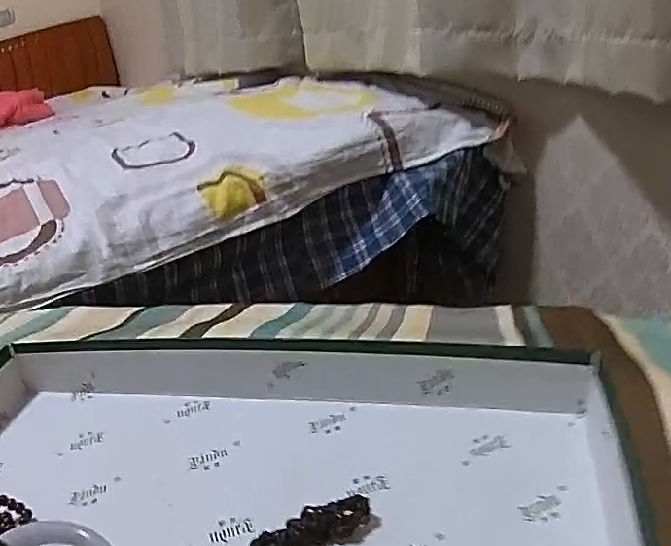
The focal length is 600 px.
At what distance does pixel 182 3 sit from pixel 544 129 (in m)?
1.04

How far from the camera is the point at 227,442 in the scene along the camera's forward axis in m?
0.27

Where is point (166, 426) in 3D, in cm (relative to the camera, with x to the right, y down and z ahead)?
(-8.6, 7.5, 28.5)

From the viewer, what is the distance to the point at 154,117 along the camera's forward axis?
1037 millimetres

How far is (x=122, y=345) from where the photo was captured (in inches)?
12.16

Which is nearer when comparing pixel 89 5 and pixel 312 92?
pixel 312 92

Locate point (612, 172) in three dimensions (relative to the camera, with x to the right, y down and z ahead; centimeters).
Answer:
(39.5, -16.5, 79.7)

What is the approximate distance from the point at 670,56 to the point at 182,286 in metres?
0.64

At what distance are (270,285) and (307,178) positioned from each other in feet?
0.50

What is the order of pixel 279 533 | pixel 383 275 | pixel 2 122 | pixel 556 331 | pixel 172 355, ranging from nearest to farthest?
pixel 279 533 < pixel 172 355 < pixel 556 331 < pixel 383 275 < pixel 2 122

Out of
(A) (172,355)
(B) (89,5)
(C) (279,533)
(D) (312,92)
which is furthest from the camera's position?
(B) (89,5)

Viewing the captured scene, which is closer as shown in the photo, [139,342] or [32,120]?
[139,342]

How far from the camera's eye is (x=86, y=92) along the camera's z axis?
226.9cm

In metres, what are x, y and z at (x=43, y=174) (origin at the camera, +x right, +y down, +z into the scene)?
(-0.400, -0.158, 0.760)

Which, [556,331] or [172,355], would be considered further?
[556,331]

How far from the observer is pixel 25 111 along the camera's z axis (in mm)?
1887

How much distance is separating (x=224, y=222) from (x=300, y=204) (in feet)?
0.35

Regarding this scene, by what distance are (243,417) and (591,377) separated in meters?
0.17

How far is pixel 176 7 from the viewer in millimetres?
1515

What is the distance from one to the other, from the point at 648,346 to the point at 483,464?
17.2 centimetres

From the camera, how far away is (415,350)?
27.5 cm

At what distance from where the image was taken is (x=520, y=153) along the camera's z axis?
928 mm

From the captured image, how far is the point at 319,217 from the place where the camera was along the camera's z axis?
2.633 ft
